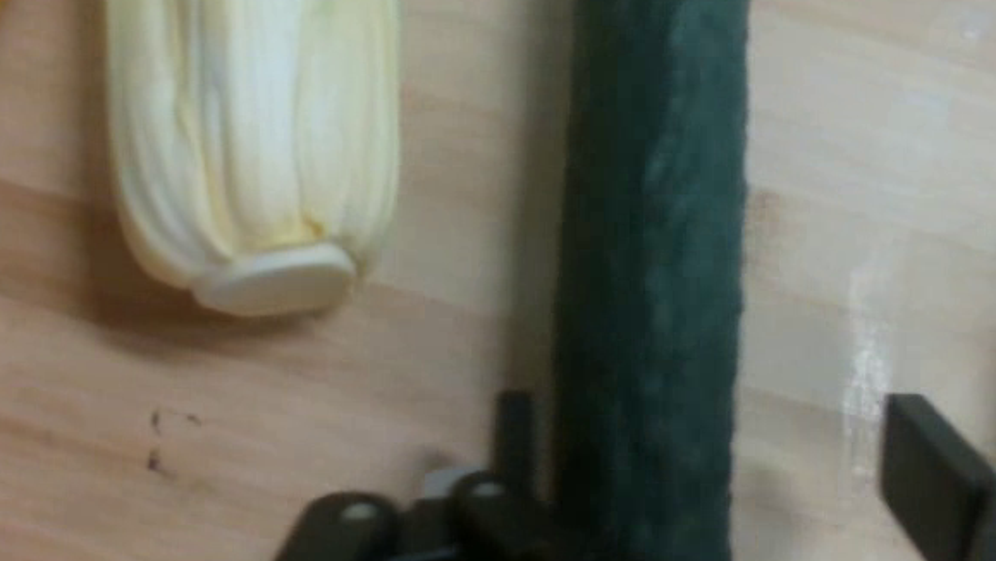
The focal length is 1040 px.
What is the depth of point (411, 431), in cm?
21.9
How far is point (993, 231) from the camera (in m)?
0.248
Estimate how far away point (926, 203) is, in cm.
24.8
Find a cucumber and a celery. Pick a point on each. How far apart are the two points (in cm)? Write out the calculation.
Cucumber: at (656, 198), depth ~ 19.5 cm
Celery: at (252, 62), depth ~ 19.5 cm
Offset in the image plane ~ 8.0 cm
Depth offset = 19.5 - 19.5 = 0.0 cm
Distance = sqrt(offset in the image plane**2 + depth offset**2) = sqrt(8.0**2 + 0.0**2) = 8.0 cm
